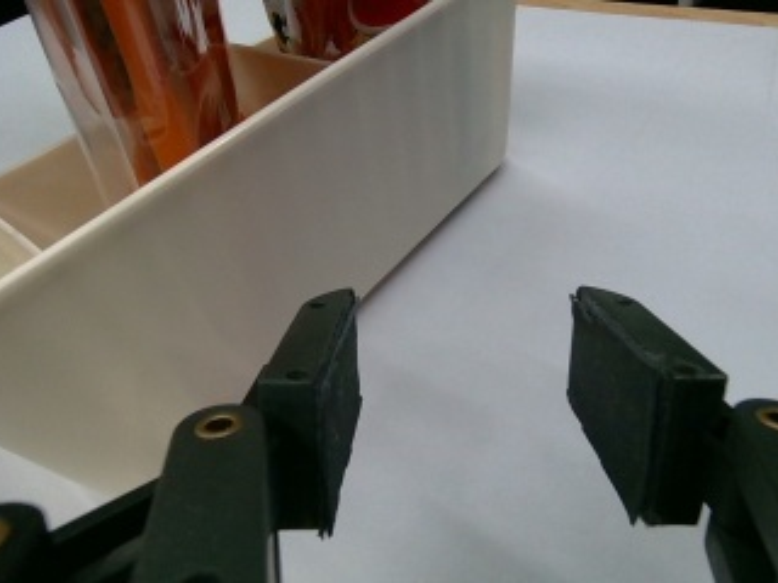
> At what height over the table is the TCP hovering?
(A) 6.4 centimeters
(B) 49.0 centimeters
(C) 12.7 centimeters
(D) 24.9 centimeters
(A)
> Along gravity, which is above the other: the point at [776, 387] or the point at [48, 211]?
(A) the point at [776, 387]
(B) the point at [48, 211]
(B)
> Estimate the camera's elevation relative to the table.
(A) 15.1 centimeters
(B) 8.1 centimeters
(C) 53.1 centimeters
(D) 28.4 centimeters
(A)
